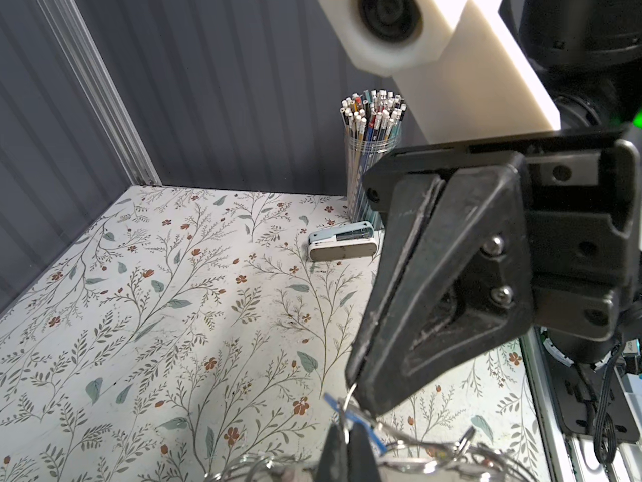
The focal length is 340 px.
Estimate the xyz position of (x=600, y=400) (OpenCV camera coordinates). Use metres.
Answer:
(0.282, 0.150, 0.316)

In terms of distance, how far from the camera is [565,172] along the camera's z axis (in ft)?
0.356

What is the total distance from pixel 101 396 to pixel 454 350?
439 mm

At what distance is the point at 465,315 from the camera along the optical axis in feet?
0.434

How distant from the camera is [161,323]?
47.2 cm

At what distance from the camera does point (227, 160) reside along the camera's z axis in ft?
2.337

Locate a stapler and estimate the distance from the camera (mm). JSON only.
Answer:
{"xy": [343, 243], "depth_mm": 507}

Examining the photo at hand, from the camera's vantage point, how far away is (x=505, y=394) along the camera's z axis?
0.351 metres

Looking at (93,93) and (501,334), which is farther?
(93,93)

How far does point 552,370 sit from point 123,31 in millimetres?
779

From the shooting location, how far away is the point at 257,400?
381 millimetres

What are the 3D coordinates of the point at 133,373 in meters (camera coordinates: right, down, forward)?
(-0.226, 0.151, 0.423)

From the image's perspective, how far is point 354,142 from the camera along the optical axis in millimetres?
479

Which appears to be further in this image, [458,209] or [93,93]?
[93,93]

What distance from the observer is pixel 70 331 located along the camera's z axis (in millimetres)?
478

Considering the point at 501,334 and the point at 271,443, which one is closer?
the point at 501,334

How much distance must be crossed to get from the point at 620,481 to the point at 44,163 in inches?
33.50

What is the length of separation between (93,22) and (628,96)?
73.7cm
